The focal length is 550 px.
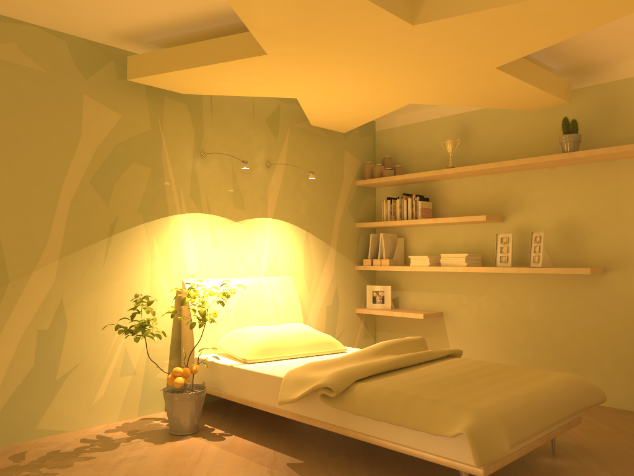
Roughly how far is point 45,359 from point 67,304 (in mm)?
334

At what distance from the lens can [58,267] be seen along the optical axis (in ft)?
10.7

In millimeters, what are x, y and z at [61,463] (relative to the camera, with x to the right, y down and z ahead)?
(-1292, 1138, 2778)

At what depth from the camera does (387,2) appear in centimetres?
249

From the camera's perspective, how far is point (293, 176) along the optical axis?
4.63 metres

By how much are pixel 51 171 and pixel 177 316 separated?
1.25 meters

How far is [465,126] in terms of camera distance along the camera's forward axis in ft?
15.5

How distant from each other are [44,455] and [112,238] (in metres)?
1.30

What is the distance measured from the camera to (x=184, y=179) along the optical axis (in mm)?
3887

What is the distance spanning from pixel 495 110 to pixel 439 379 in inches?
104

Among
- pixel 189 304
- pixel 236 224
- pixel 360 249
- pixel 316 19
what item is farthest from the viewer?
pixel 360 249

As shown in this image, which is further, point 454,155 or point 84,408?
point 454,155

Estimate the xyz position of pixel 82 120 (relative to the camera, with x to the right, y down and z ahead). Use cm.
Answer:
(-145, -72, 339)

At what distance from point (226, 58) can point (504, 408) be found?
2.32m

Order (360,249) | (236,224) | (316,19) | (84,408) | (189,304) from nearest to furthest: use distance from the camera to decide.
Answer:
(316,19), (84,408), (189,304), (236,224), (360,249)

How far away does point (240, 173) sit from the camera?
424 cm

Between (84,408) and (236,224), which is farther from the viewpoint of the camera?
(236,224)

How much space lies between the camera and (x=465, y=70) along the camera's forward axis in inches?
129

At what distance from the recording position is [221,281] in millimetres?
4006

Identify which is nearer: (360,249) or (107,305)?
(107,305)

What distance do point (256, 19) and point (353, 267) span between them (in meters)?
2.94

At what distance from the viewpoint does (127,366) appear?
3554 millimetres

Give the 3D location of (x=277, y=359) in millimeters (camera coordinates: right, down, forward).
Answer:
(-254, 775, 3498)
